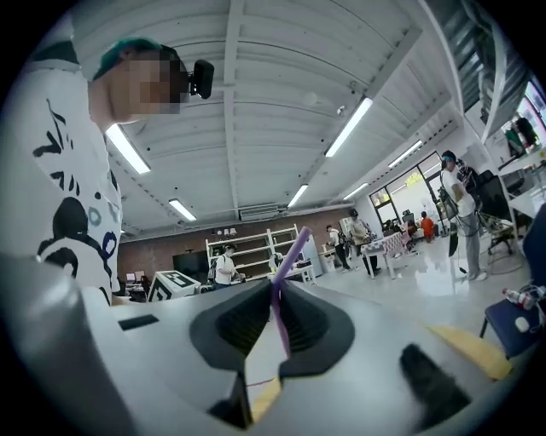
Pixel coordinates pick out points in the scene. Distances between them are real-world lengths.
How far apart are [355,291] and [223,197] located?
408.5 cm

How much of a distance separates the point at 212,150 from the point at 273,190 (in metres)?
2.219

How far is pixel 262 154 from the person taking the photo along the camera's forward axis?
95.37 inches

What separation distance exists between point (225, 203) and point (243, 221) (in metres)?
1.100

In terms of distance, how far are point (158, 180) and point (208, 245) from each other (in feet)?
8.176

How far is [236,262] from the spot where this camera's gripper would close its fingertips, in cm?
462.1

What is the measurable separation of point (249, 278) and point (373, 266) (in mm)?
3637

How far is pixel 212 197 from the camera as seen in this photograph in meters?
3.470

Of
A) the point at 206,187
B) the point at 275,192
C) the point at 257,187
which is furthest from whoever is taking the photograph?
the point at 275,192

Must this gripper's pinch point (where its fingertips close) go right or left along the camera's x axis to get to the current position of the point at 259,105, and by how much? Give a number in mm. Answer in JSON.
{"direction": "left", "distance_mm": 194}

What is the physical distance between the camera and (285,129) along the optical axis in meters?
1.968

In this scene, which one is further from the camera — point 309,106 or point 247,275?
point 247,275

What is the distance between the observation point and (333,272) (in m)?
4.178

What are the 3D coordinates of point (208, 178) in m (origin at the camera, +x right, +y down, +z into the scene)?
(-1.487, -0.885, 2.670)

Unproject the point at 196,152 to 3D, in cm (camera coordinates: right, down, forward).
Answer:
(-136.0, -113.4, 192.2)

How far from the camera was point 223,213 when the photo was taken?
4.365 m

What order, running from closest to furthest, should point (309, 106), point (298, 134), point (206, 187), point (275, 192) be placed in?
1. point (309, 106)
2. point (298, 134)
3. point (206, 187)
4. point (275, 192)

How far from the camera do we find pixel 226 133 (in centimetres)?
155.4

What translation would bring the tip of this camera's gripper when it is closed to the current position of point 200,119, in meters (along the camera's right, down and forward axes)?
(-1.024, -1.432, 1.303)

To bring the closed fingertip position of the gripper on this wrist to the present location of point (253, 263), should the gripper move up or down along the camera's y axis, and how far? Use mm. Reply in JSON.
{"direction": "down", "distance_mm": 1552}

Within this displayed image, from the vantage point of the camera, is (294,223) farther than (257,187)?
Yes

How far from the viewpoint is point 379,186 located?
4294mm

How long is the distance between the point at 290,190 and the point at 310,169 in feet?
3.620

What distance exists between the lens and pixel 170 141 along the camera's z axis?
1.516 m

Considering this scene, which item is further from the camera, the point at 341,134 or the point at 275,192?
the point at 275,192

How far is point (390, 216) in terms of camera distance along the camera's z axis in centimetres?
413.6

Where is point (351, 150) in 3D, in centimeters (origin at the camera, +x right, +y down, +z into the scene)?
(191.1, -167.4, 272.0)
